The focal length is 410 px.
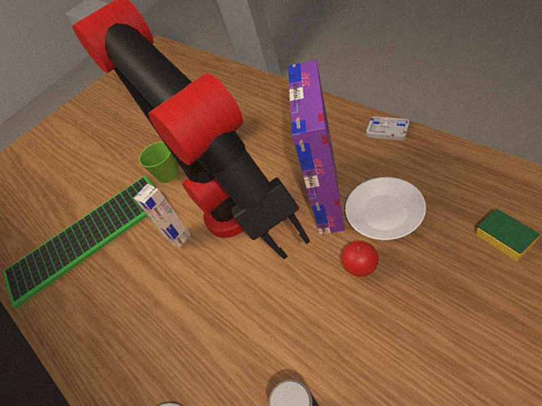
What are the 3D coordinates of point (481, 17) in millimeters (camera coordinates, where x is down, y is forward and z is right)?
(-1109, 2478, 1259)

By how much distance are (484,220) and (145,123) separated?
1011mm

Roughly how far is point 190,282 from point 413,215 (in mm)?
505

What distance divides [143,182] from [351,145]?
0.57m

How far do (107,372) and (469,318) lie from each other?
0.70m

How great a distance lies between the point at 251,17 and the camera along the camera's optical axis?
87.86 inches

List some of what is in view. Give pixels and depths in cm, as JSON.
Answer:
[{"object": "cup", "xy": [157, 156], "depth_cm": 114.1}, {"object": "plate", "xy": [385, 208], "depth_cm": 90.6}, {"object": "tray", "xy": [387, 128], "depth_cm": 105.2}, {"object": "sponge", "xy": [507, 234], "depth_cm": 77.2}]

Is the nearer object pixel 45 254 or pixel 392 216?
pixel 392 216

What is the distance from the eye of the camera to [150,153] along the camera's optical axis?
1.13m

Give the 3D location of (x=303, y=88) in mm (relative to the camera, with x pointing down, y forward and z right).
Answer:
(-205, 743, 59)

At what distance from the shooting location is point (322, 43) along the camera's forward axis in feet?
8.92

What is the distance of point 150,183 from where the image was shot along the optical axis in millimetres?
1125

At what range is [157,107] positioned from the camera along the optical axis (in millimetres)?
540

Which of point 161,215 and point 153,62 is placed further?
point 161,215

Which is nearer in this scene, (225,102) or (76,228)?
(225,102)

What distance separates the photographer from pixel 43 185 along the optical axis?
1.26 metres

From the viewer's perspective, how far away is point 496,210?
2.649 feet

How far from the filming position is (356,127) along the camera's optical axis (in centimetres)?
108.4
